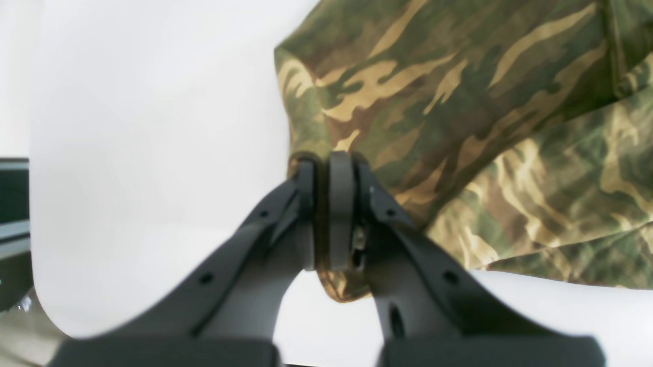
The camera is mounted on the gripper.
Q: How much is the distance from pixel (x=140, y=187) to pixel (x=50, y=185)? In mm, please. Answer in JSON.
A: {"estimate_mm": 82}
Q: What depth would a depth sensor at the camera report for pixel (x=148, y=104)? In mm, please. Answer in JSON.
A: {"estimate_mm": 213}
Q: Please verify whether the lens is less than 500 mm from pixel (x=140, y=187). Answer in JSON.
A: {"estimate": true}
